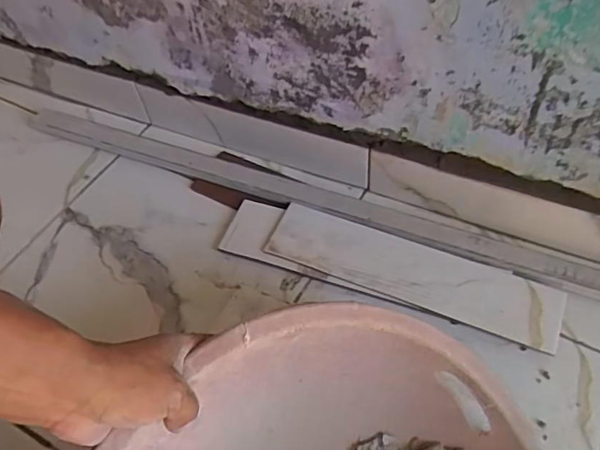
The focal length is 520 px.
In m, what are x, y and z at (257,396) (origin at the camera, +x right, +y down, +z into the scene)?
(-0.044, 0.181, 0.549)

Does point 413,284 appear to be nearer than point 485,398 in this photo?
No

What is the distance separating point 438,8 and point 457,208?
0.312 metres

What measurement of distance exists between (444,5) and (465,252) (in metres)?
0.333

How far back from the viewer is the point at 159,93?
0.875 meters

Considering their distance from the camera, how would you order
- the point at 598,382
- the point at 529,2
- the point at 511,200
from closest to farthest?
1. the point at 529,2
2. the point at 598,382
3. the point at 511,200

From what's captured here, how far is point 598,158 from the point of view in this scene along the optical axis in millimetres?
565

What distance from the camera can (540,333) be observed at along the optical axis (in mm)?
630

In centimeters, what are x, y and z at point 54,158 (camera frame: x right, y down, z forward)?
(-42.1, -11.5, 92.6)

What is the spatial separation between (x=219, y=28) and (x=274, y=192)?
246mm

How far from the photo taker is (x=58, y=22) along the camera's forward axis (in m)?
0.858

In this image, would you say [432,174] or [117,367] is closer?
[117,367]

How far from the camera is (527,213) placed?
68.0 cm

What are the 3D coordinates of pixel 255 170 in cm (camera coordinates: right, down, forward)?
(-7.0, -8.7, 83.1)

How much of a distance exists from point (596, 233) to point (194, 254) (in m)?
0.555

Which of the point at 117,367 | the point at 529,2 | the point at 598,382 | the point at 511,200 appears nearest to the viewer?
the point at 117,367

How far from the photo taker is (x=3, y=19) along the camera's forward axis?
3.047ft

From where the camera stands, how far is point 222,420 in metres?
0.542

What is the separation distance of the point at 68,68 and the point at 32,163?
0.178 metres

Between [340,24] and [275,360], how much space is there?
378 millimetres

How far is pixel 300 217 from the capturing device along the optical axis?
30.12 inches

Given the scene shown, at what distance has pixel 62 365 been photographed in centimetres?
34.7
